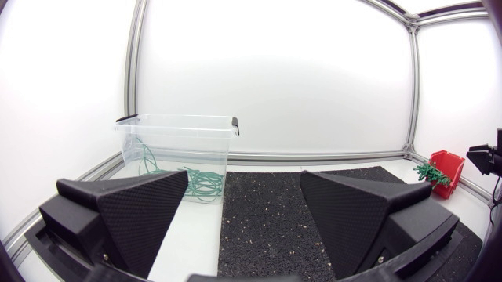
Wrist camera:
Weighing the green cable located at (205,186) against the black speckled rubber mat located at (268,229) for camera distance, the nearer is the black speckled rubber mat.
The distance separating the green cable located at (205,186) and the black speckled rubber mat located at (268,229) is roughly 6.2 in.
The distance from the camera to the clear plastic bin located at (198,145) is 12.8 in.
